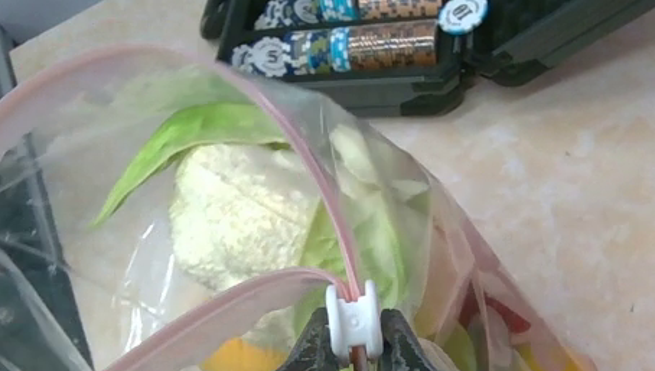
Measure the straight-line distance from pixel (114, 228) to pixel (16, 58). (Unit: cm) Roughly is fine. Digits only. -> 57
Looking at this photo, what's the depth of pixel (127, 260) in cm? Roughly is fine. Digits only. -> 22
Is pixel (283, 55) nearer to the point the photo was taken from than pixel (645, 159)? -> nope
